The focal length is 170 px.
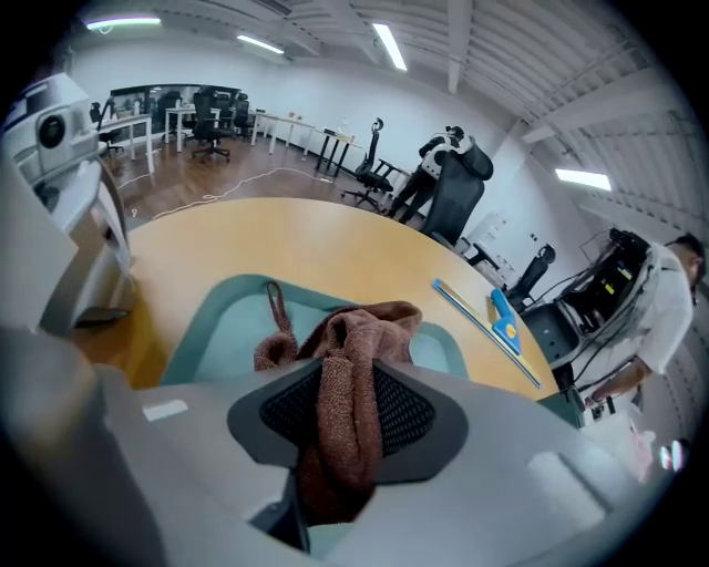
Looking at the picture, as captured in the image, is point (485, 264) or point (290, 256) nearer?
point (290, 256)

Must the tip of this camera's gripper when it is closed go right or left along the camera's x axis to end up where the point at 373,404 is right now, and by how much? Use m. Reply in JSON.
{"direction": "right", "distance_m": 0.020}

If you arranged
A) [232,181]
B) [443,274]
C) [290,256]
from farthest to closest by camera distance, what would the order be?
[232,181] → [443,274] → [290,256]

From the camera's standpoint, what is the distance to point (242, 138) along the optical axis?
122.64 inches

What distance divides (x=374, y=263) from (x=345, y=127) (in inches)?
170.66

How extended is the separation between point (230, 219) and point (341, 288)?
0.159m

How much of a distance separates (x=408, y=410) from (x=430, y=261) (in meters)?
0.298

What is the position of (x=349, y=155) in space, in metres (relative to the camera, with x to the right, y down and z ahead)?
(-0.028, -2.763, 3.304)

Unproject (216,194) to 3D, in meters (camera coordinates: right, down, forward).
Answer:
(-1.469, -0.914, 1.433)

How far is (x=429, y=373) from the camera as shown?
3.05 inches

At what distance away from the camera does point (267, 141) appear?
142.40 inches

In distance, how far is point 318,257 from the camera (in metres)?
0.192

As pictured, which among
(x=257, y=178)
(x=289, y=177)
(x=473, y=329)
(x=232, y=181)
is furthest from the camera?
(x=289, y=177)

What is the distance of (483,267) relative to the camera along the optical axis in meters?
3.200

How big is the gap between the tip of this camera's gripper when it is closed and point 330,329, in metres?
0.020

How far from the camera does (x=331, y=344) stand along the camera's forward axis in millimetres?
110

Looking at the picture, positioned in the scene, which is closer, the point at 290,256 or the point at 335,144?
the point at 290,256

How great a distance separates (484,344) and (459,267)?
0.214m

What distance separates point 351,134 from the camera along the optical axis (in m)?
3.046

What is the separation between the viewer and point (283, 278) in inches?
6.02

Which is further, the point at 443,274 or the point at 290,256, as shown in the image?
the point at 443,274

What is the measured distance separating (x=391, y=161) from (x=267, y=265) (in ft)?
12.784

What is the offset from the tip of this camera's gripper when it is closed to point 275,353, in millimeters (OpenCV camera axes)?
(-47, 2, 2)

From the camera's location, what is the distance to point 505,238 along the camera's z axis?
107.21 inches

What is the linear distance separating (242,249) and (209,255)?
3.2 cm

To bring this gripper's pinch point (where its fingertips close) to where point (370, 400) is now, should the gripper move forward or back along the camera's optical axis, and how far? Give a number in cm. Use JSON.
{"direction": "back", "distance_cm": 2.7}

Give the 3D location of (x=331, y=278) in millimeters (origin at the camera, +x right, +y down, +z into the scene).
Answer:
(-20, 1, 179)
